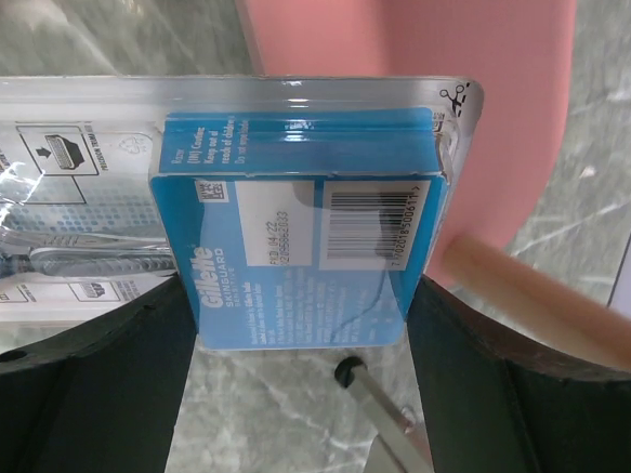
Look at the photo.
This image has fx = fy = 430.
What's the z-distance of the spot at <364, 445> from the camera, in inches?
13.7 in.
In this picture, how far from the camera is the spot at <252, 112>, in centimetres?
10.4 cm.
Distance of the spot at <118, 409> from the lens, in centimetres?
8.9 cm.
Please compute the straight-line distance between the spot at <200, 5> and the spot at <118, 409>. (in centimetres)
15.9 cm.
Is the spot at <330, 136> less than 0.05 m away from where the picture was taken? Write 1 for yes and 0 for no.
0
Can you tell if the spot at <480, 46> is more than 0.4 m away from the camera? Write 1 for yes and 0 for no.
0
